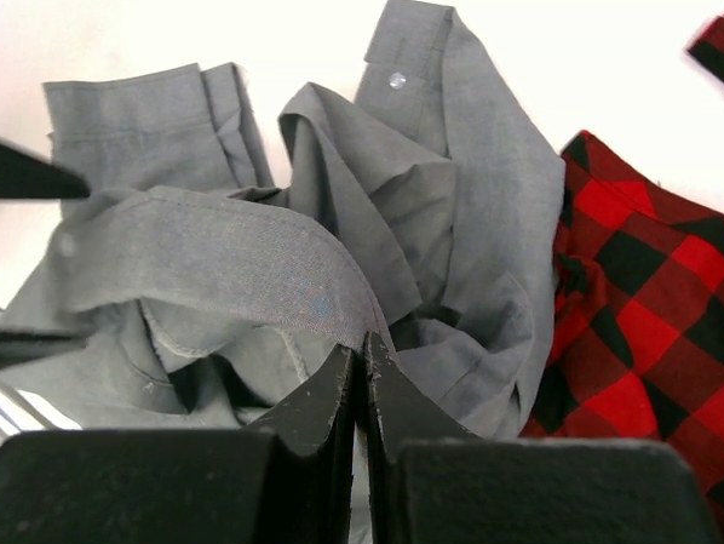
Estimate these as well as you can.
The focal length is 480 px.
Which of the shirt at [469, 198] and the spot at pixel [305, 165] is at the greater distance from the camera?
shirt at [469, 198]
Which of the spot at pixel [701, 308] and the spot at pixel [218, 97] is at the greater distance from the camera?
spot at pixel [218, 97]
Which of the spot at pixel [648, 263] and the spot at pixel [265, 69] is at the greater distance from the camera?
spot at pixel [265, 69]
Work out how far the spot at pixel [693, 53] is from the camera's viewpoint. (in metres) Roughly is fine. Digits only.
0.36
Depth of the spot at pixel [716, 4] from the viewer in metres? Roughly is fine. Digits only.
0.36
Judging from the image, how far is the shirt at [469, 198] from the spot at pixel [648, 263] in metres? Roughly is fine. Digits only.
0.13
